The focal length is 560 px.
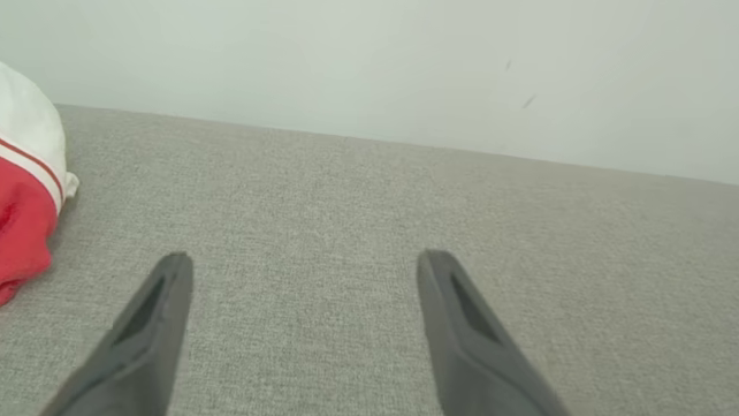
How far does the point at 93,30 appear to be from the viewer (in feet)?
1.847

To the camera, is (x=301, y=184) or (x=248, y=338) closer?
(x=248, y=338)

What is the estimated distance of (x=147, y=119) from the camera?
41.7cm

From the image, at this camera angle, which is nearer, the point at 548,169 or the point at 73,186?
the point at 73,186

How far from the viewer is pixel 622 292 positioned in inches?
12.54

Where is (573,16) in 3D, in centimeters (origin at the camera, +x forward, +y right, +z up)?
(61.1, 20.6, 19.4)

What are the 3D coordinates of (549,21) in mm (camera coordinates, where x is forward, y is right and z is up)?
(611, 182, 190)

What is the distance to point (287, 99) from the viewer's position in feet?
2.034

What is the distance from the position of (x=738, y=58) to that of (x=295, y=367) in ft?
2.074

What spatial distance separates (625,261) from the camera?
0.348 meters

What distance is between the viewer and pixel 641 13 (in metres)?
0.616

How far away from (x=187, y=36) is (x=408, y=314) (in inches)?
17.29

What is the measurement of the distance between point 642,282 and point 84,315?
0.968 feet

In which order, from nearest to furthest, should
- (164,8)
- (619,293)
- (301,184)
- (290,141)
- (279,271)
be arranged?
1. (279,271)
2. (619,293)
3. (301,184)
4. (290,141)
5. (164,8)

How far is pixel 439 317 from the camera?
0.317ft

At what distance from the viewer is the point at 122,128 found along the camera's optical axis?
39.3 centimetres

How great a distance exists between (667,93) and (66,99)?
0.661 m

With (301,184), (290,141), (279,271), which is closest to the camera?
(279,271)

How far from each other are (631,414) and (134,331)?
0.751ft

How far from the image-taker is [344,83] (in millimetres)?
618

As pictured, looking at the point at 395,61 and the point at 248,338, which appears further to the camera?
the point at 395,61

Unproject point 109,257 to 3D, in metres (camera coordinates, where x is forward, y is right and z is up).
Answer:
(0.263, -0.129, -0.024)

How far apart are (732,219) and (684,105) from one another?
0.270 m
